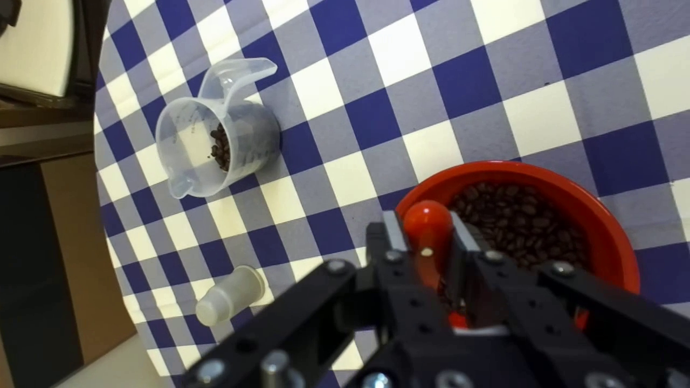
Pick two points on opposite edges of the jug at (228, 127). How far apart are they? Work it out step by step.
Actual size ≈ 10.6 cm
Endpoints: (155, 131), (278, 125)
Size in the image = √((278 − 155)² + (131 − 125)²) = 123 px
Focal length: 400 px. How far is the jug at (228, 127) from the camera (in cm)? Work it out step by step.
Depth = focal length × actual size ÷ size in the image = 400 × 10.6 ÷ 123 = 34.5 cm
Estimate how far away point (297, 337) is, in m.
0.093
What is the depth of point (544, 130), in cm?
28.5
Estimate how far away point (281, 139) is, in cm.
38.6
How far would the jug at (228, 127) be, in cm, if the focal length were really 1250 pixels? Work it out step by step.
Depth = focal length × actual size ÷ size in the image = 1250 × 10.6 ÷ 123 = 107.7 cm
